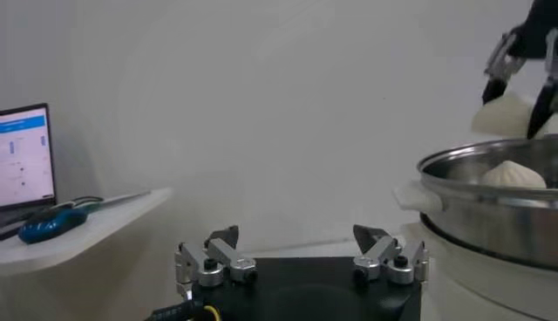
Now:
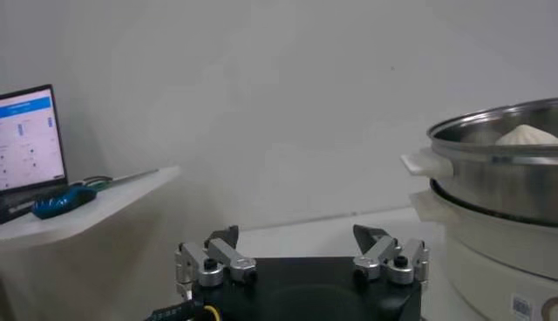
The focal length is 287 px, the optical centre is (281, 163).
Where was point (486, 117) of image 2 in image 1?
[472, 151]
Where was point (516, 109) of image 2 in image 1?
[501, 144]
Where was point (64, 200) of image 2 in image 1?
[54, 224]
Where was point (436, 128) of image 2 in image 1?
[425, 162]
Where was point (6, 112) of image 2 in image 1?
[0, 128]
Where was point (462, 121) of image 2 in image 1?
[450, 154]
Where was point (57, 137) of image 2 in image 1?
[49, 156]
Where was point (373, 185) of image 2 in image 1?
[365, 212]
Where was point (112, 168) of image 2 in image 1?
[103, 188]
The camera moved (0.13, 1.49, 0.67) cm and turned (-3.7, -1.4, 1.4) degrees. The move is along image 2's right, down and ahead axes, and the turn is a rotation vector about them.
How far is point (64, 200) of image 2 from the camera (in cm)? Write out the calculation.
Match in image 1: (54, 224)
Lens distortion: small
Without the rotation = (54, 224) rotated by (3.7, 1.4, -1.4) degrees = (69, 209)
Parallax in y = 209 - 200 = 9 px, too small to triangulate
Depth by eye: about 41.7 cm
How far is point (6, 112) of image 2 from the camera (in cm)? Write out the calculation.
Match in image 1: (0, 128)
Lens distortion: small
Without the rotation = (0, 128) rotated by (3.7, 1.4, -1.4) degrees = (10, 117)
Parallax in y = 117 - 112 = 5 px, too small to triangulate
Depth by eye: about 69.3 cm
